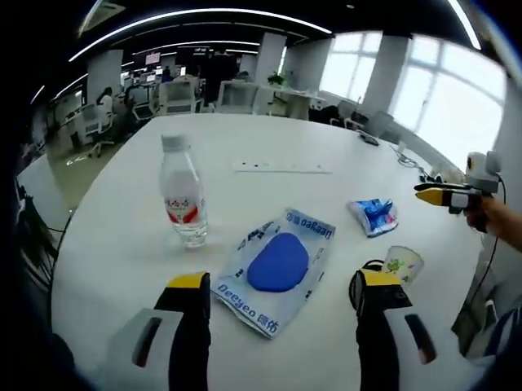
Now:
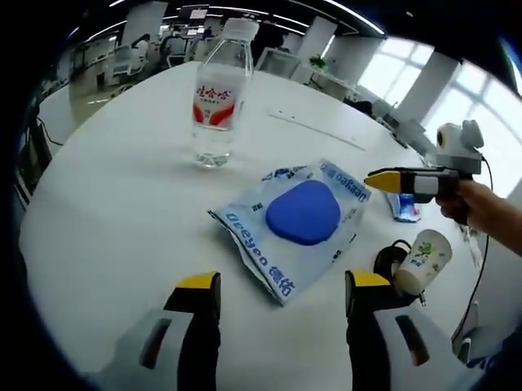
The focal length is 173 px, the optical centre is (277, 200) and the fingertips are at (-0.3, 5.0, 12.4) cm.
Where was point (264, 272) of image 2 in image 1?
[254, 320]
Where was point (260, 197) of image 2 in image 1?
[240, 263]
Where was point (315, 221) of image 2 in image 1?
[287, 270]
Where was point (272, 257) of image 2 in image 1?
[258, 308]
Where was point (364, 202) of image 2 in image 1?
[331, 238]
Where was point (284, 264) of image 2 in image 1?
[268, 311]
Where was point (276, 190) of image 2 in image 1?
[251, 253]
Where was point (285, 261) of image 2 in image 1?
[269, 309]
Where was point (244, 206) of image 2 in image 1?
[229, 276]
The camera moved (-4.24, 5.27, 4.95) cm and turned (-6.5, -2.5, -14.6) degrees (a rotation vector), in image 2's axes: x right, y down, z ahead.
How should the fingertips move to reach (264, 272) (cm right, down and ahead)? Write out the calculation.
Same point in image 1: (254, 320)
Lens distortion: too large to triangulate
Depth ≈ 13.1 cm
Right of the camera ≈ -1.1 cm
Down from the camera ≈ 5.8 cm
From the fingertips = (right, down, depth) - fingertips = (-1.1, 5.8, 13.1) - (-0.3, 5.0, 12.4) = (-0.8, 0.8, 0.7) cm
Between the fingers? maybe
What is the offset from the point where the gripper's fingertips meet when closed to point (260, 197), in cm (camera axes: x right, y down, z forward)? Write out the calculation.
Same point in image 1: (240, 263)
Lens distortion: too large to triangulate
Depth ≈ 19.1 cm
Right of the camera = (x - centre x) × depth / focal length = (260 - 277) × 19.1 / 173 = -1.9 cm
Down from the camera = (y - centre y) × depth / focal length = (197 - 200) × 19.1 / 173 = -0.3 cm
From the fingertips = (right, down, depth) - fingertips = (-1.9, -0.3, 19.1) - (-0.3, 5.0, 12.4) = (-1.6, -5.3, 6.7) cm
Between the fingers? no
